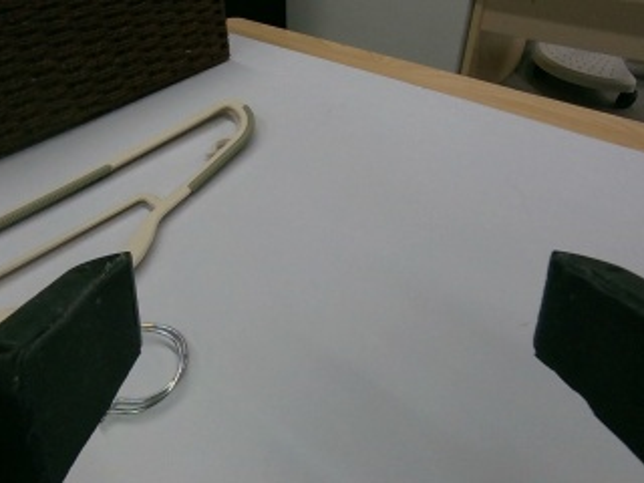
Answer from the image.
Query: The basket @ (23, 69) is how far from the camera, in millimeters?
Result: 346 millimetres
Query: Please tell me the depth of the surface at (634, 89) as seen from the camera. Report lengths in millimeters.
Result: 1600 millimetres
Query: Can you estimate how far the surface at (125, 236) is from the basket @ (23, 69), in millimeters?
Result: 185 millimetres
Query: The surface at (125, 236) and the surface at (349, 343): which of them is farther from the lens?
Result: the surface at (125, 236)
